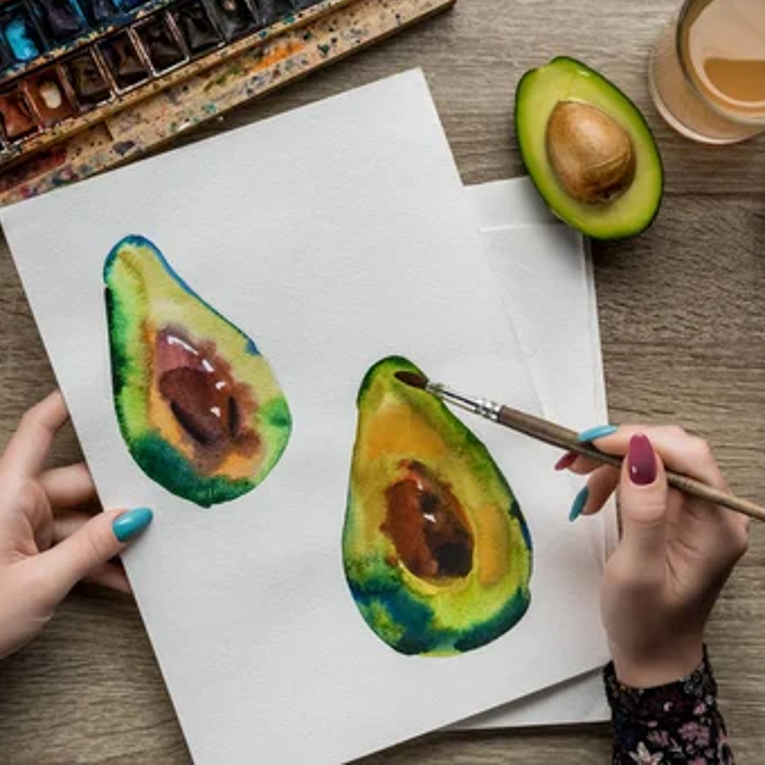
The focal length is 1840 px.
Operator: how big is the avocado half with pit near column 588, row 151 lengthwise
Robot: 0.085 m
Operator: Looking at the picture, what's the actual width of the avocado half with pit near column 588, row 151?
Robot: 0.056 m
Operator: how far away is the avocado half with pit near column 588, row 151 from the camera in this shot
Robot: 0.800 m
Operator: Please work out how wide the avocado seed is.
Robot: 0.036 m
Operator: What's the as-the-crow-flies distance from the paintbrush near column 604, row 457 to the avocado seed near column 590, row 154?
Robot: 0.132 m
